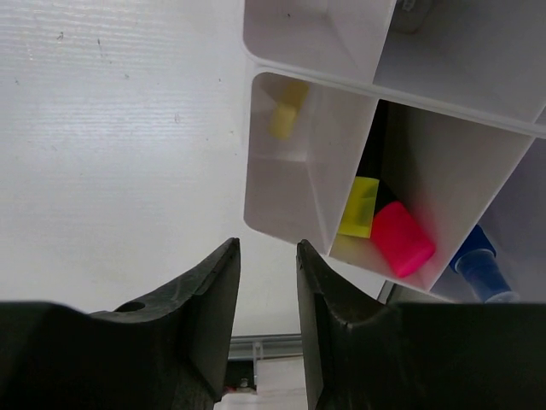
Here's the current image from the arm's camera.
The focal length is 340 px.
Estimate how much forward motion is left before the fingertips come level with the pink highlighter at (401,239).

1.5 cm.

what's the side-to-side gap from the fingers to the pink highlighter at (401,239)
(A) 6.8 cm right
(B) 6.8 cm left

(A) 6.8 cm right

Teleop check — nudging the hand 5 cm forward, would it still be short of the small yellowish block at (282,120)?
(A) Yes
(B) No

(A) Yes

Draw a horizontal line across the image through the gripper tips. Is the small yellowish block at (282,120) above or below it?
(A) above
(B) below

(A) above

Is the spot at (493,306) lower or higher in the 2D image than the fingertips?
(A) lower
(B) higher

(A) lower

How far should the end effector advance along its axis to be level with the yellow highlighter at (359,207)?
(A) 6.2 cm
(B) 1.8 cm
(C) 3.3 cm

(C) 3.3 cm

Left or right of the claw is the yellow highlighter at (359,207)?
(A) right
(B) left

(A) right

